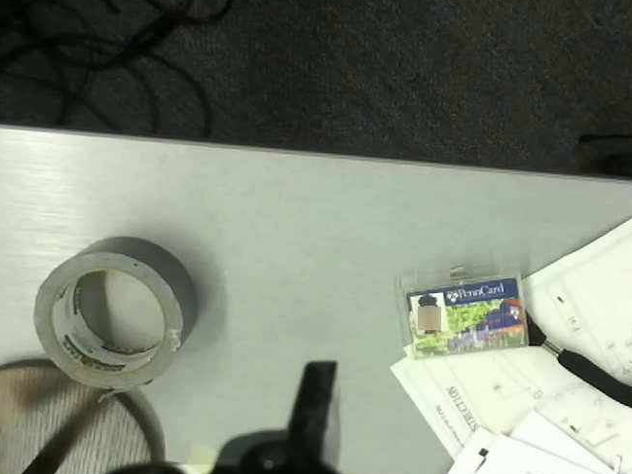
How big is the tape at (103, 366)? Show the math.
Real span ≈ 11.1 cm
Edges: (72, 377), (155, 245)
Span in the image = √((155 − 72)² + (377 − 245)²) = 156 px
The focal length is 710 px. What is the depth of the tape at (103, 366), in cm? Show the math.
Depth = focal length × real span ÷ span in the image = 710 × 11.1 ÷ 156 = 50.5 cm
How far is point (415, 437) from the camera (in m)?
0.59
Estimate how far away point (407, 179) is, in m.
0.53
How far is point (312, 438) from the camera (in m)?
0.12
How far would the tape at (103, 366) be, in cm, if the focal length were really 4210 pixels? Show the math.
Depth = focal length × real span ÷ span in the image = 4210 × 11.1 ÷ 156 = 299.6 cm
